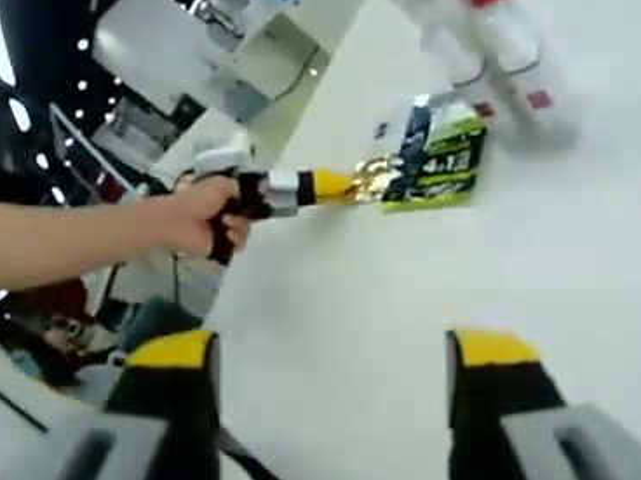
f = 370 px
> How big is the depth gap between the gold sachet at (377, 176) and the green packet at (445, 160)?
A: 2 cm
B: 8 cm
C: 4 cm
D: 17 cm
B: 8 cm
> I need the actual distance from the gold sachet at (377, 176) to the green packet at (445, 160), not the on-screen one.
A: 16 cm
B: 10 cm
B: 10 cm
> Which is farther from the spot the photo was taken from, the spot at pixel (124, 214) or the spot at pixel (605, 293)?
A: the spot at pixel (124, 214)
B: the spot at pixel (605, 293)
A: the spot at pixel (124, 214)
